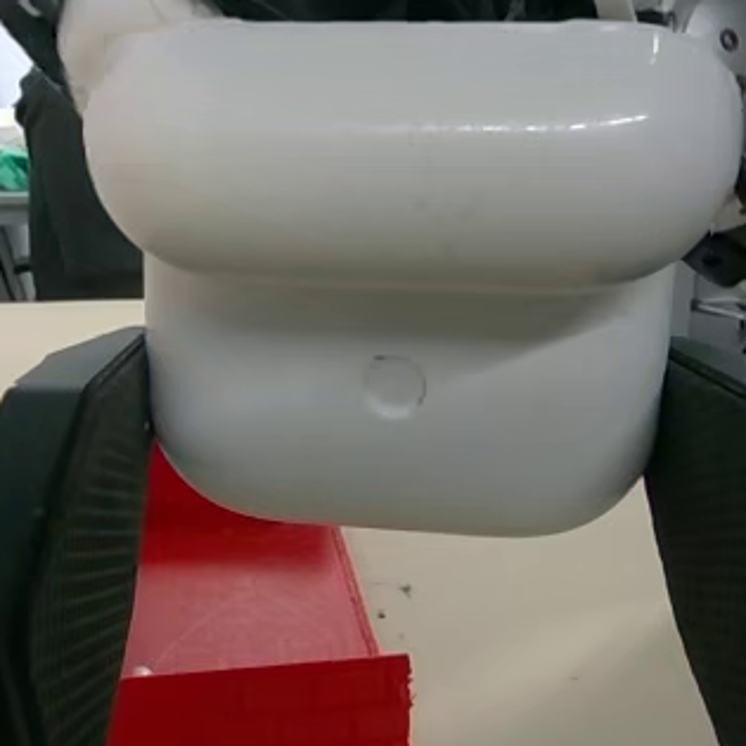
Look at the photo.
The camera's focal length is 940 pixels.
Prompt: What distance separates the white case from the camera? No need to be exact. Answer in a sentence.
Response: The white case appears at a camera distance of 8 centimetres.

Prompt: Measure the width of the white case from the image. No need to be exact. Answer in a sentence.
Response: The true width of the white case is 5 centimetres.

